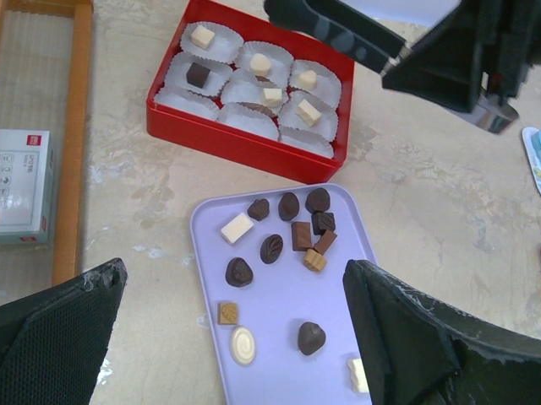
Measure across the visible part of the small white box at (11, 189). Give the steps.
Physical size ≈ 11.4 cm
Edge pixels: (8, 243), (16, 129)
Size in the image = √((16 − 8)² + (243 − 129)²) = 114 px
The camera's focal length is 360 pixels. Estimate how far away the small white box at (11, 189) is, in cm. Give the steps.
Distance from the camera = focal length × physical size ÷ size in the image = 360 × 11.4 ÷ 114 = 36.0 cm
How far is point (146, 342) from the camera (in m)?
0.36
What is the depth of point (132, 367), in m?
0.35
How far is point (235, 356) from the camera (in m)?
0.37
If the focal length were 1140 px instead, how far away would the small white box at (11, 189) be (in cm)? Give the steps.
Distance from the camera = focal length × physical size ÷ size in the image = 1140 × 11.4 ÷ 114 = 114.0 cm
